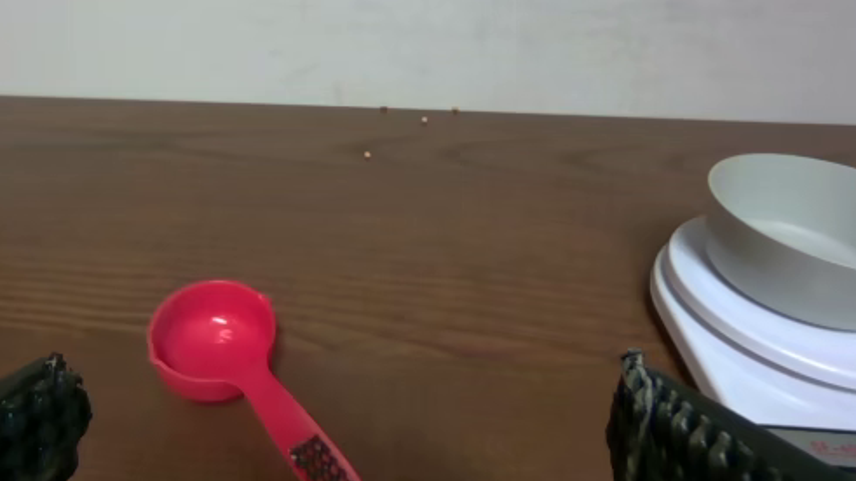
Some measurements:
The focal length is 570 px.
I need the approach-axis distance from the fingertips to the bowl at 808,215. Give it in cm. 23.2
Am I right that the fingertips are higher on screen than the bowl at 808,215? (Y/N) N
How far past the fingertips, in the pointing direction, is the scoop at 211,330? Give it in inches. 6.9
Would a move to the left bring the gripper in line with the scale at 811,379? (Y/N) N
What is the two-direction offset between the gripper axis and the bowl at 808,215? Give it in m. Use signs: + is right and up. +0.277, -0.088
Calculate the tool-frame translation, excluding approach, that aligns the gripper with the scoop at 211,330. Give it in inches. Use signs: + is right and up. -3.1, -5.1
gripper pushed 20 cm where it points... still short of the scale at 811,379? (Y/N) N
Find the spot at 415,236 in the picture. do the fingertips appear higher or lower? lower
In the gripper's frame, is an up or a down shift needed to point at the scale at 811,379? down
